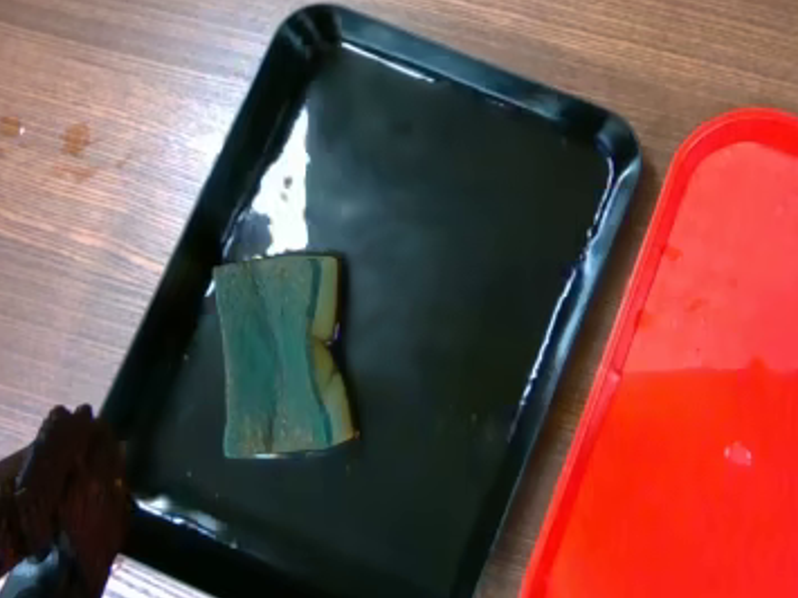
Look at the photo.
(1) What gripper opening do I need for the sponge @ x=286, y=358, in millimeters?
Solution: It measures about 53 millimeters.
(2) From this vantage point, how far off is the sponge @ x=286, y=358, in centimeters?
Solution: Approximately 35.6 centimeters.
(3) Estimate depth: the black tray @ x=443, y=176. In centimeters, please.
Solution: 37.6 centimeters or so.
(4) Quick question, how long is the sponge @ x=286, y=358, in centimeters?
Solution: It's 9.7 centimeters long.
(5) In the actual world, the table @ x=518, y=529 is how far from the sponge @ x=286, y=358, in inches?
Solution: Roughly 5.5 inches.
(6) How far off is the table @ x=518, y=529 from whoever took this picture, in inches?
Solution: It's roughly 13.8 inches from the lens.
